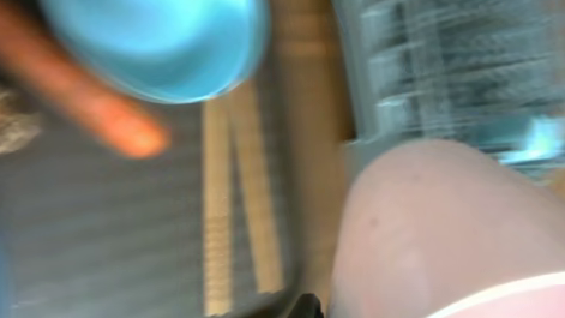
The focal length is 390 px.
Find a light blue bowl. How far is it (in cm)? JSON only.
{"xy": [158, 19], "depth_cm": 25.5}
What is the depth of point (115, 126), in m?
0.221
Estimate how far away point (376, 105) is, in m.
0.354
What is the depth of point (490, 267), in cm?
6.2
